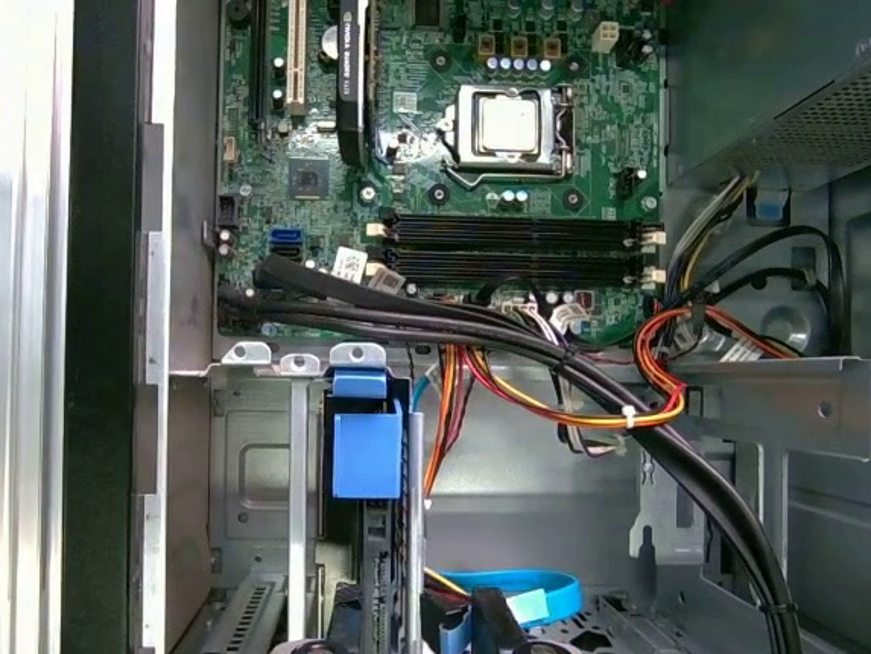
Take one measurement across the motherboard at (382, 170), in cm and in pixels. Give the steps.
Real size ≈ 24.5 cm
Opposite edges: (219, 170), (660, 170)
Size in pixels = 660 - 219 = 441 px
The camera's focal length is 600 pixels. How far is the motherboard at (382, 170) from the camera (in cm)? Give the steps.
Depth = focal length * real size / size in pixels = 600 * 24.5 / 441 = 33.3 cm
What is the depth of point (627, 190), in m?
0.326
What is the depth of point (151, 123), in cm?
17.3
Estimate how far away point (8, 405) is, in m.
0.335
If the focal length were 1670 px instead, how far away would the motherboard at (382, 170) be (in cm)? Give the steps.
Depth = focal length * real size / size in pixels = 1670 * 24.5 / 441 = 92.8 cm
